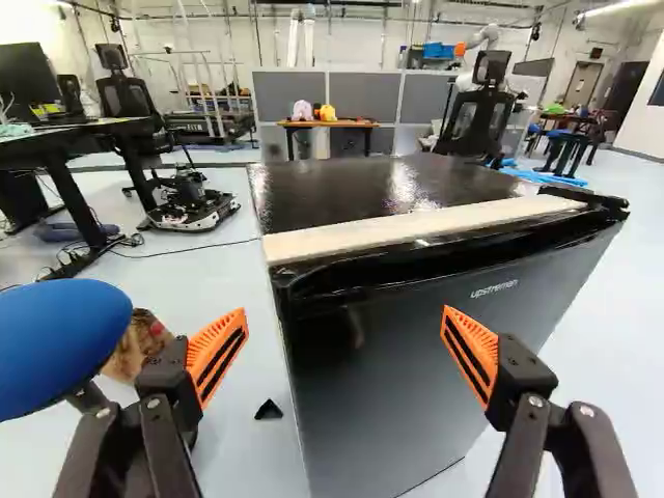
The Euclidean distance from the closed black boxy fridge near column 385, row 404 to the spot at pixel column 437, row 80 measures 136.5 in.
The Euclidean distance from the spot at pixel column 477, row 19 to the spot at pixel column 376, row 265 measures 361.5 in.
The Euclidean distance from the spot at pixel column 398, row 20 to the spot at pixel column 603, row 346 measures 333.5 in.
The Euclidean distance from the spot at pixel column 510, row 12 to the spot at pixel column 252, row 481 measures 381.5 in.
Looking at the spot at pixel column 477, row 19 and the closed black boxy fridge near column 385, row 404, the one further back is the spot at pixel column 477, row 19.
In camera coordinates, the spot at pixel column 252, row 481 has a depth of 26.6 in.
